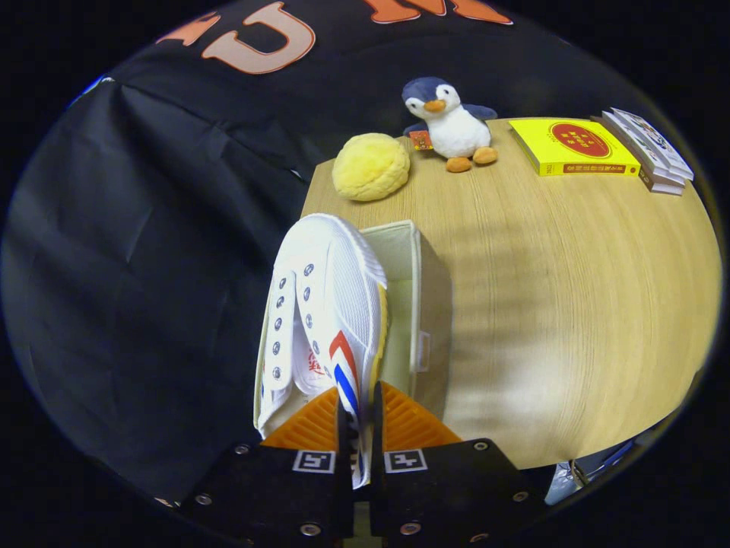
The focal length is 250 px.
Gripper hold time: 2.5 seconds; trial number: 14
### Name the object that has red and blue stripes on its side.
A white sneaker

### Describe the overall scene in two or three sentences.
A gripper with orange fingers holds a white sneaker over a light-colored storage bin on a wood-grain table. Two plush items and a few books sit toward the back of the table. Black fabric covers the background, with some large orange letters on it.

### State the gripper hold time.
2.5 seconds

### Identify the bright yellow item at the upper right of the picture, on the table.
A book

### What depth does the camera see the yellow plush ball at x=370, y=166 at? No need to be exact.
Roughly 42 centimeters from the viewpoint.

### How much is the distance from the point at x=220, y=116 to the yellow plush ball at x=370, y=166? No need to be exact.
Close to 67 centimeters.

